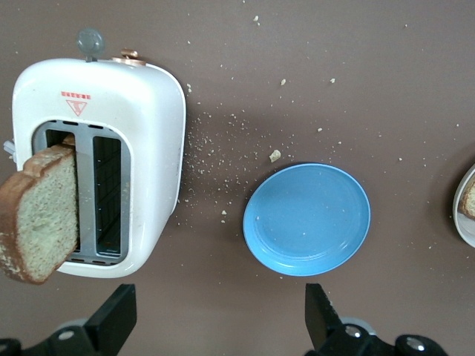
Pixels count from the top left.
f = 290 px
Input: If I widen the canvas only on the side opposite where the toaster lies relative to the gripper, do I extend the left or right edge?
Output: right
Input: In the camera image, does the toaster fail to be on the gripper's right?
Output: yes
